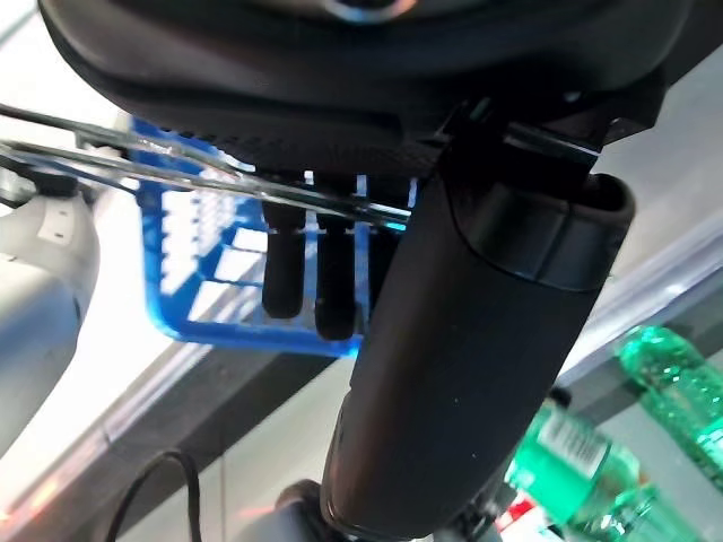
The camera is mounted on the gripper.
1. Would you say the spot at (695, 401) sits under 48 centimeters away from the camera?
yes
